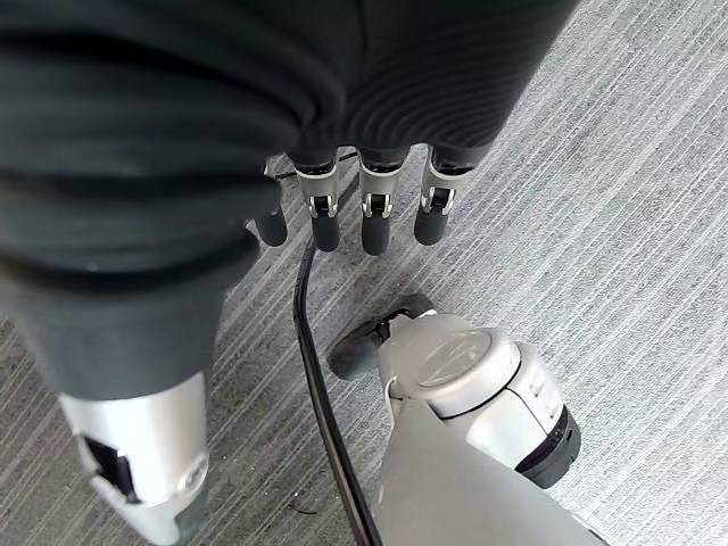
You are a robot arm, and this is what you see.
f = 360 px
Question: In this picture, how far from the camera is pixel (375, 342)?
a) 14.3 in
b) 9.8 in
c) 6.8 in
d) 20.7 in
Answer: d) 20.7 in

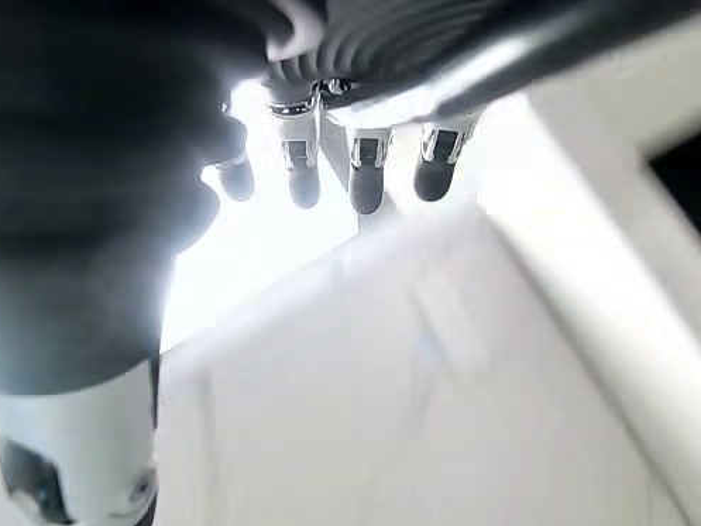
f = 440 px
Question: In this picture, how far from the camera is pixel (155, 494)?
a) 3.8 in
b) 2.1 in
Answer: a) 3.8 in

